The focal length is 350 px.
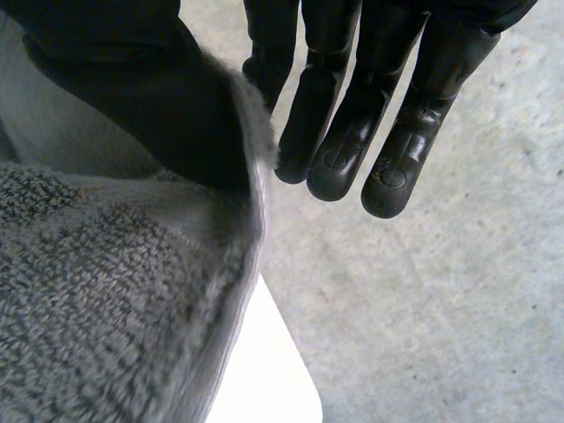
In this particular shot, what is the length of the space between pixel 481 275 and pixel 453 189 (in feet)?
0.568

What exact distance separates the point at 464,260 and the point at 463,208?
0.100 m

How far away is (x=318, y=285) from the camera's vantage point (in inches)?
29.27

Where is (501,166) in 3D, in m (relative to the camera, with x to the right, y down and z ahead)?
(0.404, -0.076, 0.624)

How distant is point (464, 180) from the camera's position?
64.4 centimetres

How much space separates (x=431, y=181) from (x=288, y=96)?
0.330 meters

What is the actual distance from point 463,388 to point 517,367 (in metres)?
0.108

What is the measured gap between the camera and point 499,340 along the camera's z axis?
658mm

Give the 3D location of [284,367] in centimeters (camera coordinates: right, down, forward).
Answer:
(1.1, 32.4, 70.4)

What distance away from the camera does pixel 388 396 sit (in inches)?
28.69

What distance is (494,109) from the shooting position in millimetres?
618

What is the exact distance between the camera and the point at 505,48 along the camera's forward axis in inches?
23.78

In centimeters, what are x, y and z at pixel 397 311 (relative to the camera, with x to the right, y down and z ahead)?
(24.2, 20.9, 70.4)

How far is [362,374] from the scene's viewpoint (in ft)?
2.424

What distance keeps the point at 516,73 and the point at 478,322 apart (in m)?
0.461

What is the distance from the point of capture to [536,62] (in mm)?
593

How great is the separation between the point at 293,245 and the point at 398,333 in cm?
28.0

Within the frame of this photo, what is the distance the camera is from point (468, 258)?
25.87 inches
